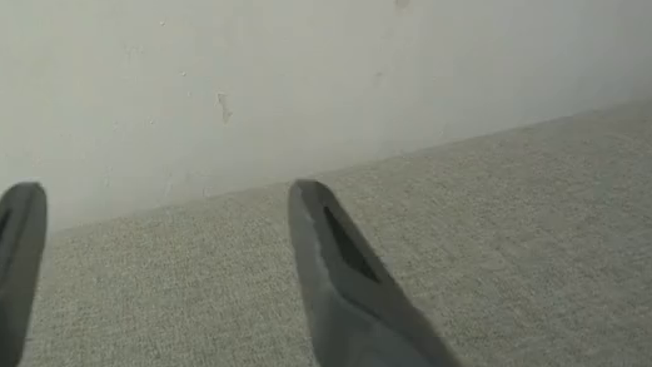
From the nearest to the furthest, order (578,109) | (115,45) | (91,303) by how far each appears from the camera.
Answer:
(91,303) < (115,45) < (578,109)

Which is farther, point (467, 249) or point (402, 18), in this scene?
point (402, 18)

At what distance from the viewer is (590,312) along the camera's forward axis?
19.6cm

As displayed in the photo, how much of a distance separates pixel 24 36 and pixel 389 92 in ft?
0.807

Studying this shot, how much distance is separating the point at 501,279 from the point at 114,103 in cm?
26.3

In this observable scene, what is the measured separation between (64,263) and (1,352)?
0.190 meters

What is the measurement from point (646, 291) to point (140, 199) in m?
0.309

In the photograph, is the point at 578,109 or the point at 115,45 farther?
the point at 578,109

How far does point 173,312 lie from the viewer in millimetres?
211

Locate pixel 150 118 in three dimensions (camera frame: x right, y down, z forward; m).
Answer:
(-0.114, -0.041, 0.393)

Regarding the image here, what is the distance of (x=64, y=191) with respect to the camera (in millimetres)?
398

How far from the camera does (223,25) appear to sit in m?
0.376

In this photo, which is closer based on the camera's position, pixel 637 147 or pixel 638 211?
pixel 638 211

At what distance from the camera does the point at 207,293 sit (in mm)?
219

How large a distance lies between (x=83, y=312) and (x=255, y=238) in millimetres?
73

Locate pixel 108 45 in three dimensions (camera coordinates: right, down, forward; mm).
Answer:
(-133, -84, 358)

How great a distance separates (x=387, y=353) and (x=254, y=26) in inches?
13.10

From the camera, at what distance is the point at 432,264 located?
0.223 m

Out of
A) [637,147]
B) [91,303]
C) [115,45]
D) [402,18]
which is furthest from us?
[402,18]

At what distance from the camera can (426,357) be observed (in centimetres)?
7.6

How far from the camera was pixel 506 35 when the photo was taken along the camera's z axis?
44.7 centimetres

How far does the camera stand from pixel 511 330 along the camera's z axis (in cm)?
19.2

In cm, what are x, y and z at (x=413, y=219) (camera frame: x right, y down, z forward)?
(3.2, 1.4, 25.3)
